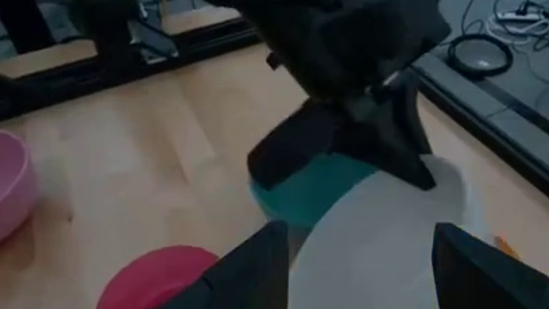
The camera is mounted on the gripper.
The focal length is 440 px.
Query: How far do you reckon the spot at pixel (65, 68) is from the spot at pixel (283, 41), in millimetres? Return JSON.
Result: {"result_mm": 559}
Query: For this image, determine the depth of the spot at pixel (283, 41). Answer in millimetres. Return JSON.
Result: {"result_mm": 285}
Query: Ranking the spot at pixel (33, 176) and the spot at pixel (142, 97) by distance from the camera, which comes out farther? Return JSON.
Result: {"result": "spot at pixel (142, 97)"}
